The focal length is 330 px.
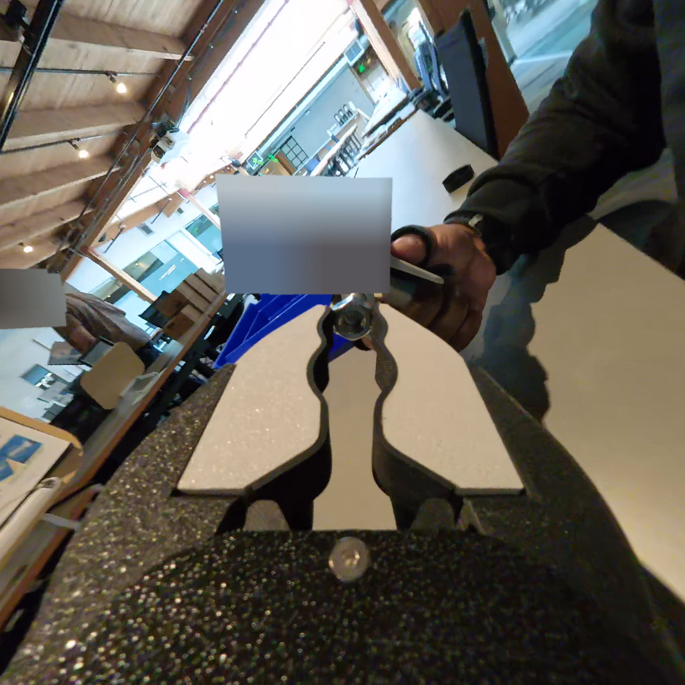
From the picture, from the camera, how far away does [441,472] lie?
67 millimetres

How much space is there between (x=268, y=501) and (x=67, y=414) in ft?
8.63

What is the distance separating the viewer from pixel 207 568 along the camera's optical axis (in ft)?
0.16

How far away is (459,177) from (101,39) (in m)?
4.85

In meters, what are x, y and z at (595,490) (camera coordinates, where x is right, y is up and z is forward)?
(0.050, -0.029, 0.064)

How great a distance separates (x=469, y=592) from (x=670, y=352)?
0.24 metres

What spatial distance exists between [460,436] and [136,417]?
1912 mm

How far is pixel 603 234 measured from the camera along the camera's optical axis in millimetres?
292

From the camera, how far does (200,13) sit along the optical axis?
4473 millimetres

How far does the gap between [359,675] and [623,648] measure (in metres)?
0.04

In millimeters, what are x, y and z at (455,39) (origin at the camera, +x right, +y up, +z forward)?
(276, 735, 772)

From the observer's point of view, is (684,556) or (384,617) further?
(684,556)

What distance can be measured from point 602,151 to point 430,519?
38.7 cm

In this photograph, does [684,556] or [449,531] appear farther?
[684,556]

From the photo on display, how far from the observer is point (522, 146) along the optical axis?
316 mm

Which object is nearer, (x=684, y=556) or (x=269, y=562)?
(x=269, y=562)

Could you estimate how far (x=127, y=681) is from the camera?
0.04 metres

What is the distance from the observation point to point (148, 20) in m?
4.00

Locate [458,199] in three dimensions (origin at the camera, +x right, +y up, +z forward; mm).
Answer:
(234, 288, 643)

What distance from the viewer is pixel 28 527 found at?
0.41m

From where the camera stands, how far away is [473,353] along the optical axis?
30.5 centimetres
